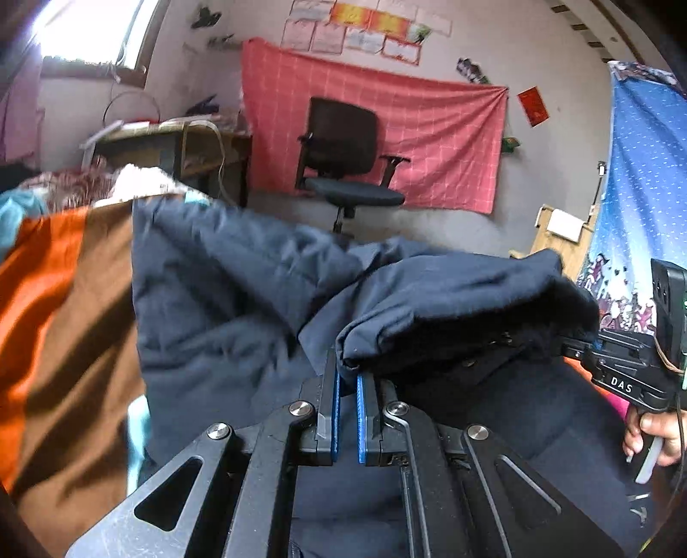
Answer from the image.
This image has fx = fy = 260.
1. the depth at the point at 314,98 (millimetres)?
1203 mm.
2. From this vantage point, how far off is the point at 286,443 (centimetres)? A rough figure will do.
6 cm.
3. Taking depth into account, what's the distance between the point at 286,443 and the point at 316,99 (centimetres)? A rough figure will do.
161 cm.
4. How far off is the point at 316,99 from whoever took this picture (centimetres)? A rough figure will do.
121 cm.
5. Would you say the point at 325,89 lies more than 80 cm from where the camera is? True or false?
True.
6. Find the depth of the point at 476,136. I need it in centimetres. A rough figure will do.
154 cm.
